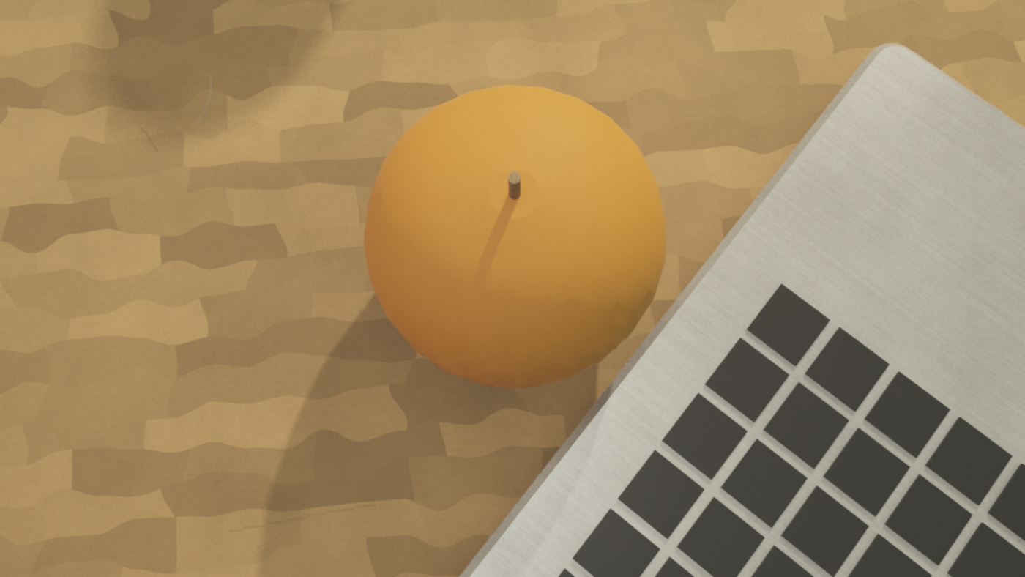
Along the camera's viewing axis, the point at (648, 143) is 10 inches out.
Along the camera's viewing axis, the point at (490, 396) is 9 inches out.
From the lens, the point at (837, 285) is about 9 inches away.
Depth-wise, the point at (920, 287) exceeds the point at (558, 242) by 2 inches.
Given the point at (479, 388) and the point at (577, 223), the farther one from the lens is the point at (479, 388).
The point at (490, 396) and the point at (577, 223) sit about 3 inches from each other.
